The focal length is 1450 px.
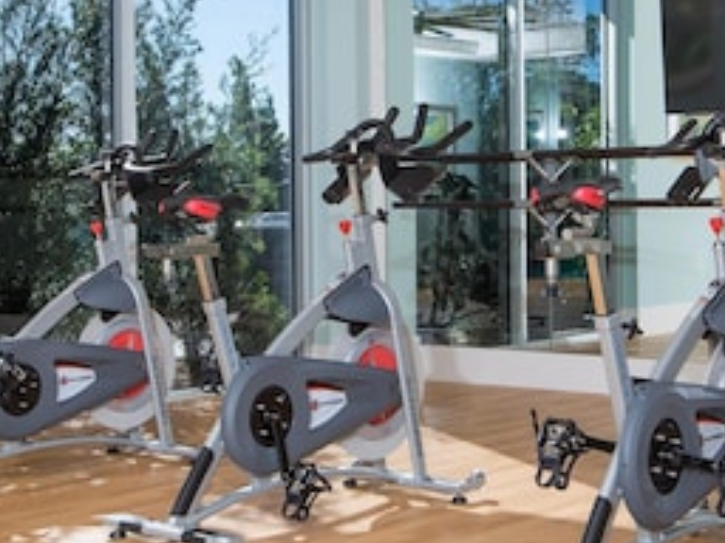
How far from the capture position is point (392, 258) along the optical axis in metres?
7.48

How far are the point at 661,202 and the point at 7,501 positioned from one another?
10.1ft

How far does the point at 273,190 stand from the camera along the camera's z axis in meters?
7.22

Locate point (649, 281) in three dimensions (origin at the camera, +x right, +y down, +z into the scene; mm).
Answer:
(1371, 47, 6867)

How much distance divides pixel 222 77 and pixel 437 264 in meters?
1.48

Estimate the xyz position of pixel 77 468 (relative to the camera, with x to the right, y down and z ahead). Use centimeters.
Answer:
(-98, 68, 505)

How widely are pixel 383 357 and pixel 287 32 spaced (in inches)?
124

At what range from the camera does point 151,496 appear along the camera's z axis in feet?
14.9

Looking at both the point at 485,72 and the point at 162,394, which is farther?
the point at 485,72

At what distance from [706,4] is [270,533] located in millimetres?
3338

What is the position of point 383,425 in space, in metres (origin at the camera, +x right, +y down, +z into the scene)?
(0.07, 0.47, 4.44)

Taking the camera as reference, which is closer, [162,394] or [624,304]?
[162,394]

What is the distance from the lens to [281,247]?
7258mm

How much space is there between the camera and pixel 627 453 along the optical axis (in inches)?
126

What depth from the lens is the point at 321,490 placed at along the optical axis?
4129 mm

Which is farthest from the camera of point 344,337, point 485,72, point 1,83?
point 485,72

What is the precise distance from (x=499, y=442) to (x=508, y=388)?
1651 mm

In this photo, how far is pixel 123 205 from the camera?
504cm

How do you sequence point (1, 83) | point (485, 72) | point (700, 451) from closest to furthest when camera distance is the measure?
point (700, 451) < point (1, 83) < point (485, 72)

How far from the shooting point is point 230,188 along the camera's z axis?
276 inches

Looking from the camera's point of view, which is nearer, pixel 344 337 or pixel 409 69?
pixel 344 337

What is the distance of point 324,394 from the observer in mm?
4191

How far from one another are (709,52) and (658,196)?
3.19ft
